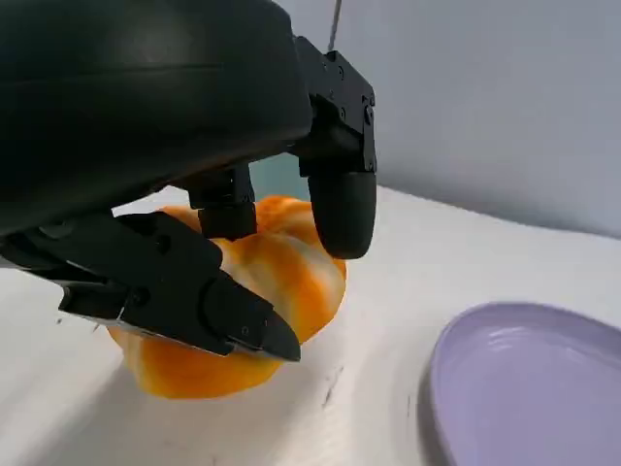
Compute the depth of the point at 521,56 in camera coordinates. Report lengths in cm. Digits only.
39.0
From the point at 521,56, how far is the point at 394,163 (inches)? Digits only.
6.8
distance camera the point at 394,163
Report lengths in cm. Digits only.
48.2
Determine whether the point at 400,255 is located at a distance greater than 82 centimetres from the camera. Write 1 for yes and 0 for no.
0
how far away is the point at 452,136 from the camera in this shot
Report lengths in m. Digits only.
0.448
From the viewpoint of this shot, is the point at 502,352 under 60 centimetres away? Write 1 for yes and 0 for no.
1
